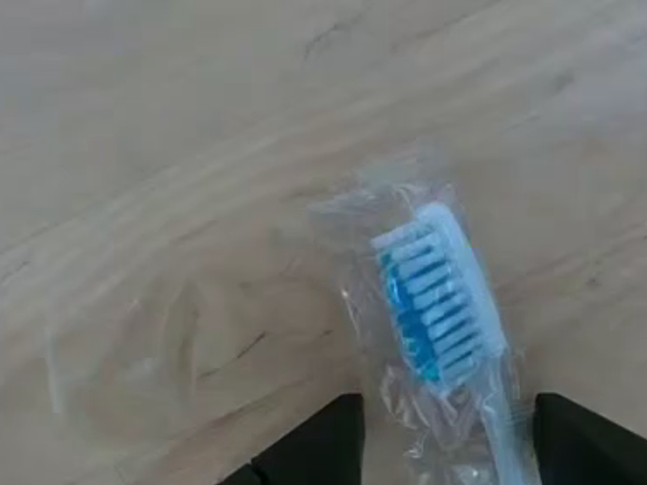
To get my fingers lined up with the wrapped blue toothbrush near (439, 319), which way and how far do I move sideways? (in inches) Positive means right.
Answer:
-0.1
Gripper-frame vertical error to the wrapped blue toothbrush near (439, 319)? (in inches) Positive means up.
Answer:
0.9
